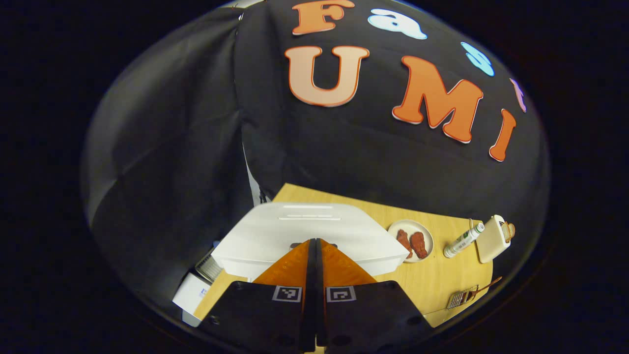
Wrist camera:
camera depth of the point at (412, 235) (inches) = 17.8
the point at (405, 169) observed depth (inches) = 22.3
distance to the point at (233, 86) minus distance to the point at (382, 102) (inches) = 5.1
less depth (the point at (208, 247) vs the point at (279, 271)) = point at (279, 271)
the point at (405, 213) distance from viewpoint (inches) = 22.7
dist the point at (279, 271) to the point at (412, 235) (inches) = 21.6
